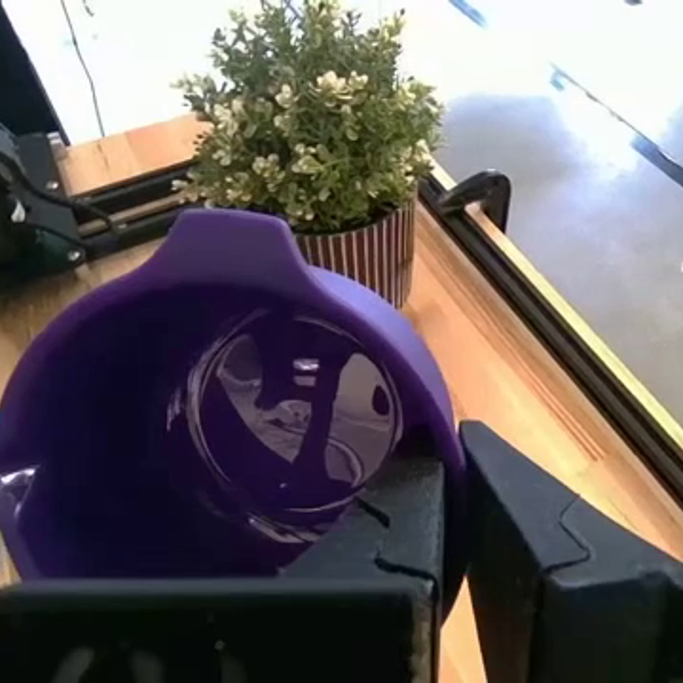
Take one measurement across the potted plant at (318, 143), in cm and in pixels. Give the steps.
Physical size ≈ 13.9 cm
Endpoints: (212, 124), (432, 165)
Apparent size = √((432 − 212)² + (165 − 124)²) = 224 px
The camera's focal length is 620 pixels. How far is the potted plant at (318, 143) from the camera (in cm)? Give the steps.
Distance from the camera = focal length × physical size ÷ apparent size = 620 × 13.9 ÷ 224 = 38.5 cm
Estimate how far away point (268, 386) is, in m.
0.132
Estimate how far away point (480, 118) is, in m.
2.305
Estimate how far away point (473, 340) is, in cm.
50.1
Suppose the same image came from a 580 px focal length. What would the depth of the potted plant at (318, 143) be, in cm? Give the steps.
Distance from the camera = focal length × physical size ÷ apparent size = 580 × 13.9 ÷ 224 = 36.0 cm
